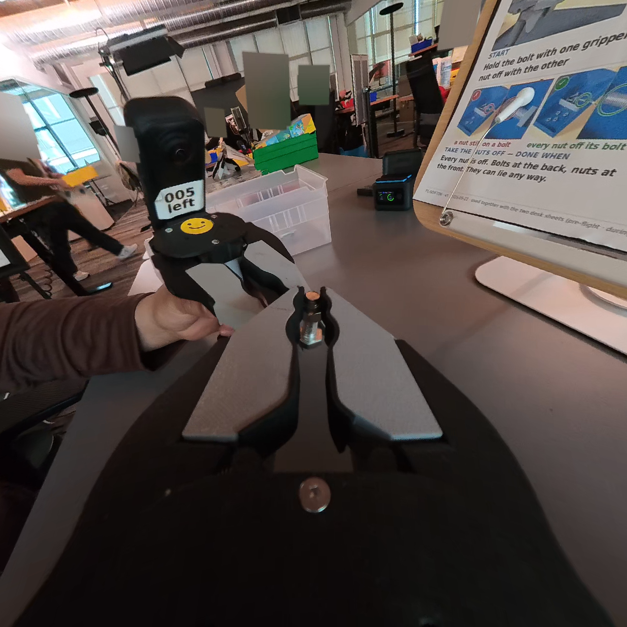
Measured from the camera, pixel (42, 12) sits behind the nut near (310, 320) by 3.605 m.
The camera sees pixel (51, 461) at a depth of 1.043 m.
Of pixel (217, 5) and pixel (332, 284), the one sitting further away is pixel (217, 5).
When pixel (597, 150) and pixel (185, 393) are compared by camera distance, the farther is pixel (597, 150).
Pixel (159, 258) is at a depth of 0.196 m.
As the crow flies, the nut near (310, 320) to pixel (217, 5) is 7.288 m.
